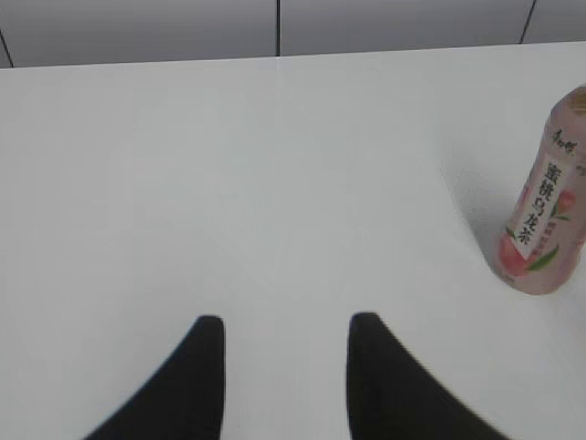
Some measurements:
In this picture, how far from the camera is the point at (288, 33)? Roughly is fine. Estimated at 28 in.
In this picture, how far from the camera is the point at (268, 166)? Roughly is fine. Estimated at 21 in.
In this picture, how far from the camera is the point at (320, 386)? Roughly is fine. Estimated at 14 in.
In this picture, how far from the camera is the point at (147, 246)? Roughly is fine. Estimated at 18 in.
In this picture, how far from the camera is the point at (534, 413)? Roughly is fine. Estimated at 14 in.
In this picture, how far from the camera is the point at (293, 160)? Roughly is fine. Estimated at 21 in.
